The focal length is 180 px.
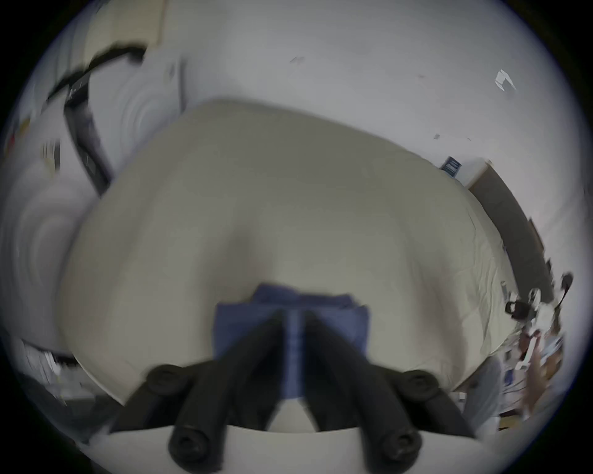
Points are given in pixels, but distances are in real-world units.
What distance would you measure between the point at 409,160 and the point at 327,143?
0.523 metres

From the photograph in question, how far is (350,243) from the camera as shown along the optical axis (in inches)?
14.09

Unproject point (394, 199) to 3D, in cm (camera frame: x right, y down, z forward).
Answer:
(30.7, -12.0, 48.9)

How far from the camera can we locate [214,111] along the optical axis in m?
0.580

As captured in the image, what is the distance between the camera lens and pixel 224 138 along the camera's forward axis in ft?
1.548

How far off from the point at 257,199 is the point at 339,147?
1.368ft

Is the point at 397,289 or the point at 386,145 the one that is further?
the point at 386,145

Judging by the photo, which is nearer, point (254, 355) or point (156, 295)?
point (254, 355)

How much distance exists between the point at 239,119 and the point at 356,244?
62.6cm

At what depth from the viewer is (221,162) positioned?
0.407 metres

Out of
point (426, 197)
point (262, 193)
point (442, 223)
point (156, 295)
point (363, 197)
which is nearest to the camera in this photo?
point (156, 295)

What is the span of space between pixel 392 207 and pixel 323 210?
9.22 inches

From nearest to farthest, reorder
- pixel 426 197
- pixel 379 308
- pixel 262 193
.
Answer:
pixel 379 308
pixel 262 193
pixel 426 197

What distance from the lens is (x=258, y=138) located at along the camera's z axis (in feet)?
1.651

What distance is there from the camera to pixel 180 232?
28.8cm

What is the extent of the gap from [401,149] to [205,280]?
3.659 feet

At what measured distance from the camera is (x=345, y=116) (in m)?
0.787

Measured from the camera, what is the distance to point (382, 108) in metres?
0.711

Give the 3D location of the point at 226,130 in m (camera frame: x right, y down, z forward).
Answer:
(-0.243, -0.371, 0.500)

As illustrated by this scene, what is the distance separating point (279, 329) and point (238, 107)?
91.0cm

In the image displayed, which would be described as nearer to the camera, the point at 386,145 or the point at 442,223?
the point at 442,223

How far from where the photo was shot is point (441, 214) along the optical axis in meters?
0.546

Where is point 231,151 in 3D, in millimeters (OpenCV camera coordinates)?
(-188, -246, 438)
